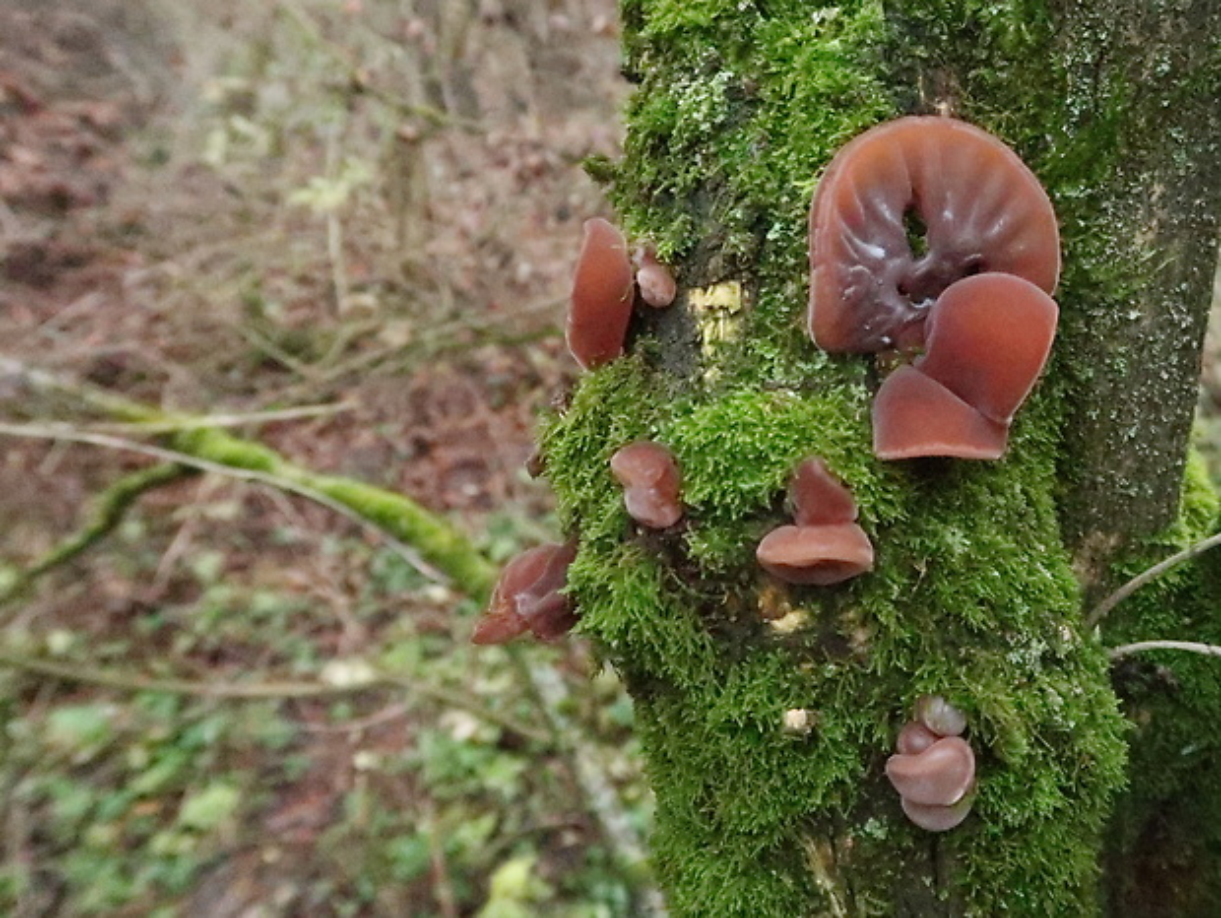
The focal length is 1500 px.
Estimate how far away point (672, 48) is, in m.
0.388
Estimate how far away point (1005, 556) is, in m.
0.365
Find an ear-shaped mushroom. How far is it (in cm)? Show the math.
Pixel: (916, 199)
Opposite edges: (810, 292), (1027, 168)
Apparent span = √((1027 - 810)² + (292 - 168)²) = 250 px
Real span ≈ 6.0 cm
Distance from the camera = focal length · real span / apparent span = 1500 · 6.0 / 250 = 36.0 cm
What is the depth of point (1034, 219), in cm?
36.1
